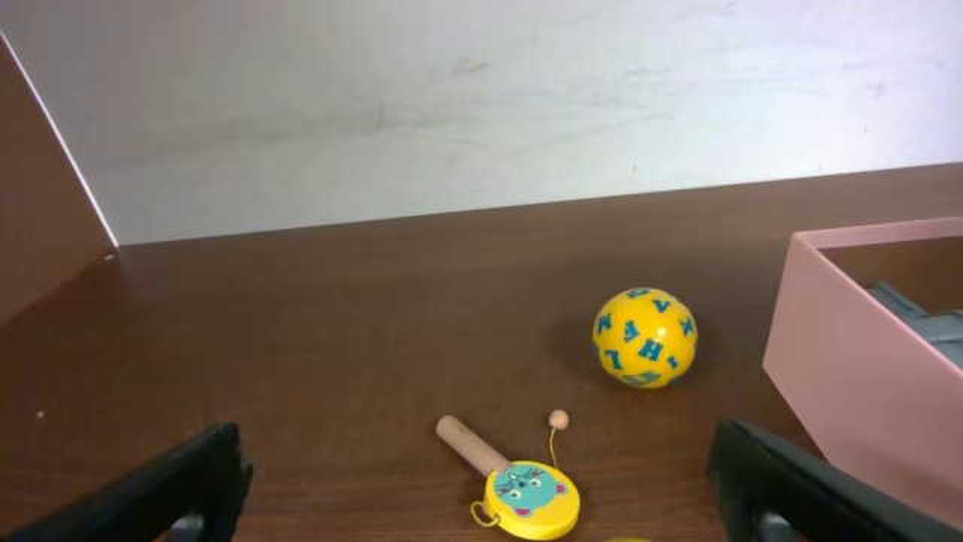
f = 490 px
Operator: how far do the fingers have to go forward to get to the ball
Give it in inches.
Robot: 7.6
Operator: sideways offset the ball vs gripper
Give it in inches.
Robot: 4.1 right
